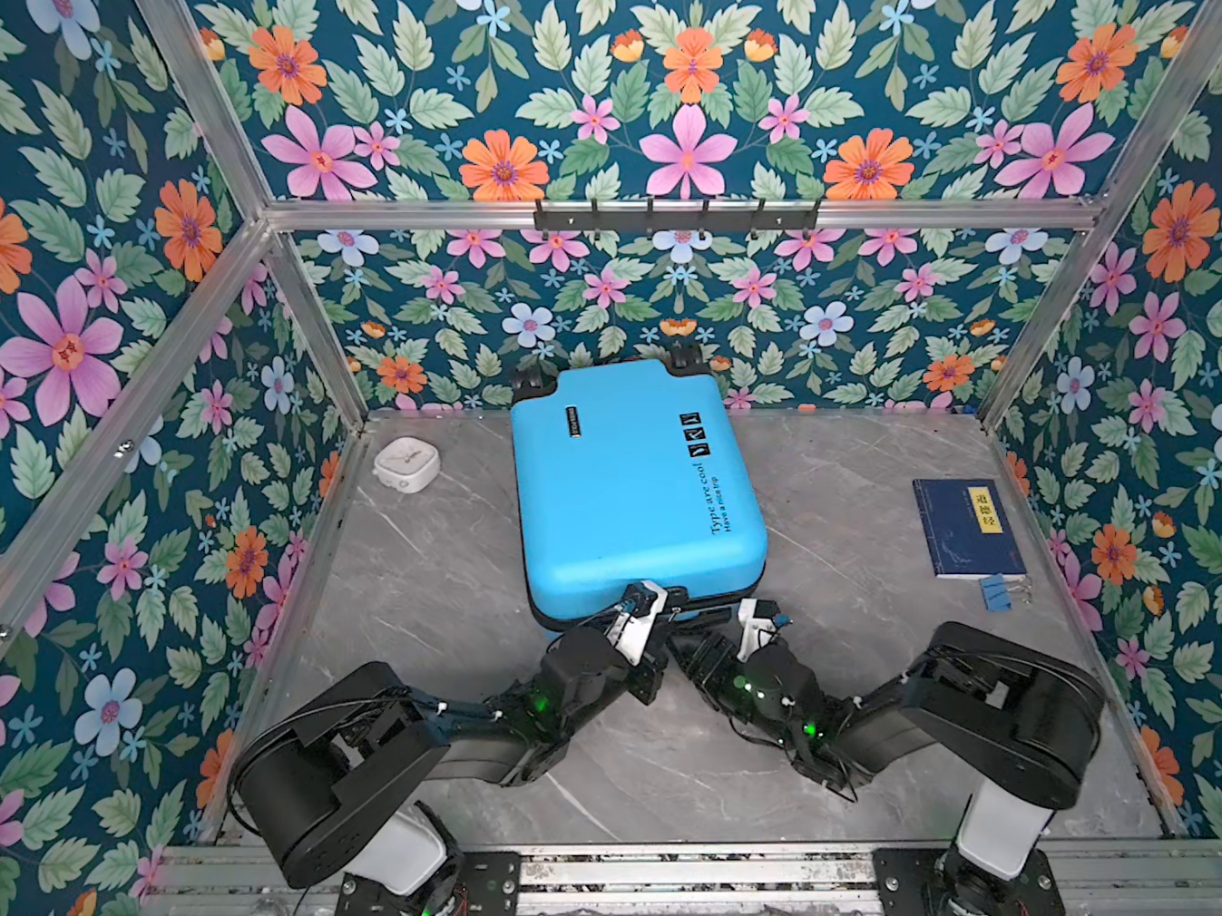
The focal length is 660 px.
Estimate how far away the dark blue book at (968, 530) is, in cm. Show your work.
Actual span: about 13.7 cm
Endpoints: (927, 540), (1009, 519)
Apparent span = sqrt((1009 - 927)^2 + (540 - 519)^2) = 85 px
Depth = focal length * actual span / apparent span = 660 * 13.7 / 85 = 106.4 cm
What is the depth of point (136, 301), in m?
0.741
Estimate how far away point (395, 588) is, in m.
0.999
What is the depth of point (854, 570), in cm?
102.0
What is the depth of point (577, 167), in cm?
90.4
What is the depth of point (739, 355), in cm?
117.2
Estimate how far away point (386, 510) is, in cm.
109.2
